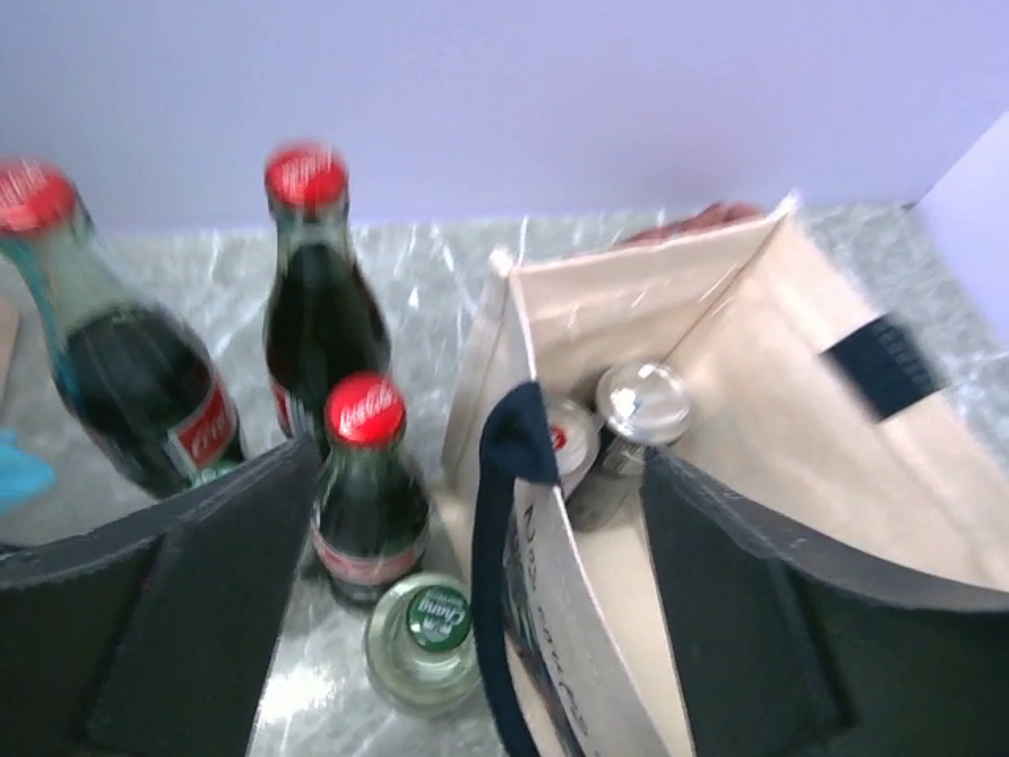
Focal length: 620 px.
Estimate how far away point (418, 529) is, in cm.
28.9
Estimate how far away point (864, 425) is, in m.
0.265
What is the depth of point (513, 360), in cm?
23.6
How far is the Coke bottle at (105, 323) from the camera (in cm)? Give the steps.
Physical size ≈ 4.5 cm
Edge pixels: (50, 369), (141, 295)
Size in pixels = sqrt((141 - 50)^2 + (369 - 295)^2) = 117 px
Distance from the camera = focal length * physical size / size in pixels = 620 * 4.5 / 117 = 23.8 cm
